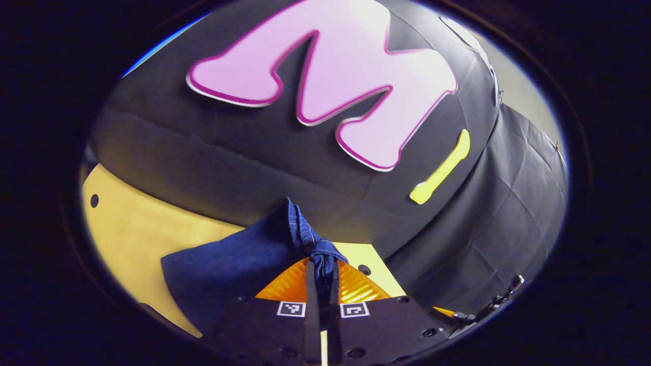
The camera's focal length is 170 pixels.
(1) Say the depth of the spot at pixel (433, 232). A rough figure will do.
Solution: 19 in
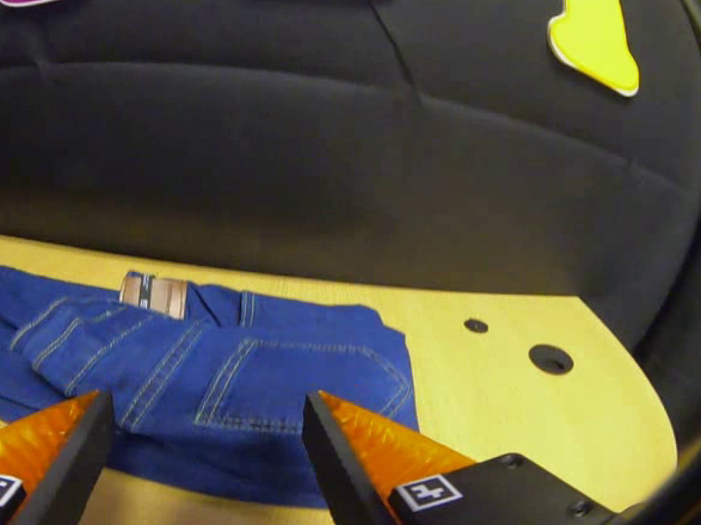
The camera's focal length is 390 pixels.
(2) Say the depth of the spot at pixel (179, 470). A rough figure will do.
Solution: 7 in
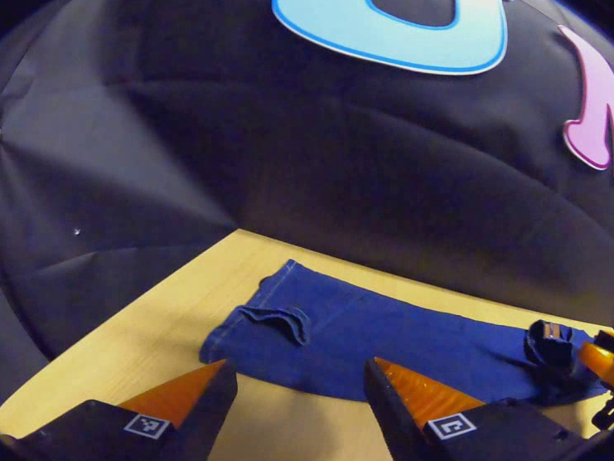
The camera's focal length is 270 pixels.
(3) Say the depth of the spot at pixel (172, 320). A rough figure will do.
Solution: 11 in
